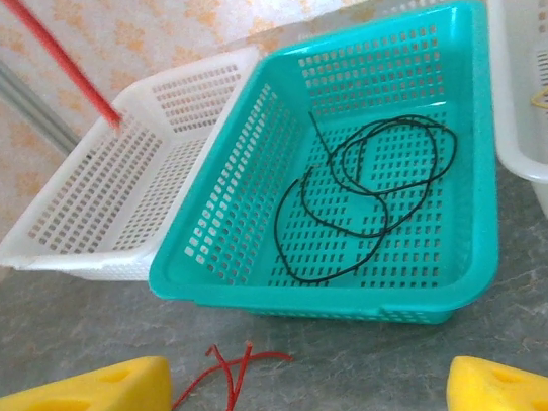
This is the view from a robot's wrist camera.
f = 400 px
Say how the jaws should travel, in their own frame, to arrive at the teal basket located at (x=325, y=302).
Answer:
You'd move 1.0 cm to the right, 7.5 cm down and 12.9 cm forward.
